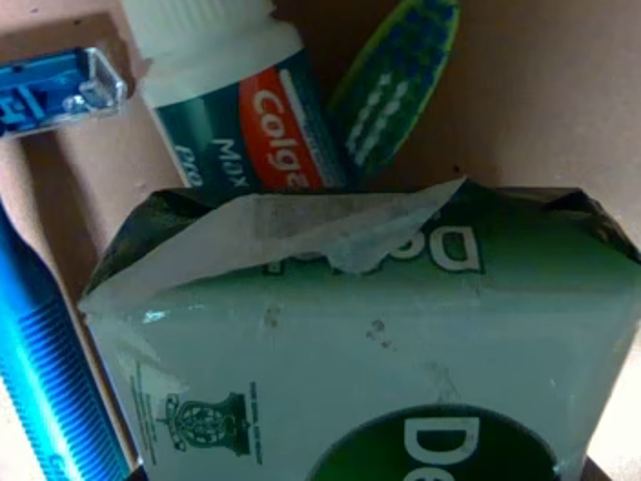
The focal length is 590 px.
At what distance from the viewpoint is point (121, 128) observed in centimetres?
10.1

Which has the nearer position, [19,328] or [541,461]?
[541,461]

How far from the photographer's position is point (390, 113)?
3.21 inches

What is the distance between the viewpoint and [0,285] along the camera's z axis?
95 millimetres

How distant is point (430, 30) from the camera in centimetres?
7.9

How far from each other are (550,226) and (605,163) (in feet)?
0.14

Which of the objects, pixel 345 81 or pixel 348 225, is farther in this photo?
pixel 345 81

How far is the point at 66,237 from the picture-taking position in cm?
10.8

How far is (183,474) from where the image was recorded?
6.3cm

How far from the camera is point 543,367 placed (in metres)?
0.06

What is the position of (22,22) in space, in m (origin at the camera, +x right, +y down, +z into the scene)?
(-0.046, -0.034, 0.097)

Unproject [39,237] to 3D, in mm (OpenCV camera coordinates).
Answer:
(-49, 0, 109)

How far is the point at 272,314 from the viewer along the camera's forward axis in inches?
2.17

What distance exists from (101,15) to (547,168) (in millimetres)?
75

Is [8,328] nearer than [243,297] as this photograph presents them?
No

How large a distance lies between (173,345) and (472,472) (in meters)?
0.03

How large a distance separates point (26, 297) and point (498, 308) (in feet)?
0.25

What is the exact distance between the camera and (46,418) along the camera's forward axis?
99 millimetres

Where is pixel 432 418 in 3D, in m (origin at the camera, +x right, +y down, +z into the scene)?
(0.011, 0.018, 0.058)

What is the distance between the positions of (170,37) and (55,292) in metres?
0.05
